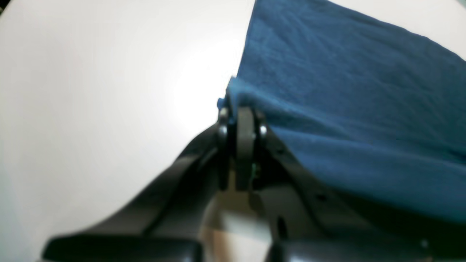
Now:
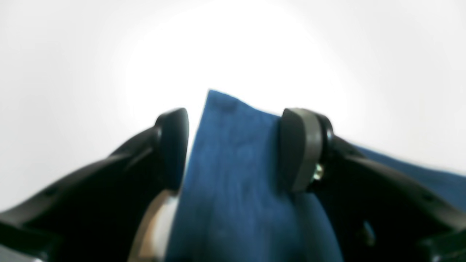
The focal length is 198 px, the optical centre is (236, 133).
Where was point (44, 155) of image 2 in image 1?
[173, 48]
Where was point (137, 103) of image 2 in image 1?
[216, 30]
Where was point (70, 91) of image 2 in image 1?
[184, 23]
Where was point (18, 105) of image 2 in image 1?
[159, 27]
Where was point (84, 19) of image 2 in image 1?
out of view
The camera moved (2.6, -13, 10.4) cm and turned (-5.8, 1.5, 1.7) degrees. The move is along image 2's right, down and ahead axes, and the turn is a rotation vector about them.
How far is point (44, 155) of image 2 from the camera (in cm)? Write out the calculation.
In image 1: (173, 48)
Lens distortion: small
Corrected for the turn = (173, 48) rotated by (5.8, -1.5, -1.7) degrees = (161, 24)
Shift in y = 24 − 155 = -131 px
Pixels from centre = 24 − 133 = -109 px
Depth = (focal length × move down − pixels from centre × move ahead) / shift = (198 × (-13) − (-109) × 10.4) / (-131) = (-2574 − (-1133.6)) / (-131) = -1440.4 / (-131) = 11.0 cm
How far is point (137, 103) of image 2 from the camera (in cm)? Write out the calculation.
In image 1: (216, 30)
Lens distortion: small
Corrected for the turn = (216, 30) rotated by (5.8, -1.5, -1.7) degrees = (206, 3)
Shift in y = 3 − 103 = -100 px
Pixels from centre = 3 − 133 = -130 px
Depth = (focal length × move down − pixels from centre × move ahead) / shift = (198 × (-13) − (-130) × 10.4) / (-100) = (-2574 − (-1352)) / (-100) = -1222 / (-100) = 12.2 cm
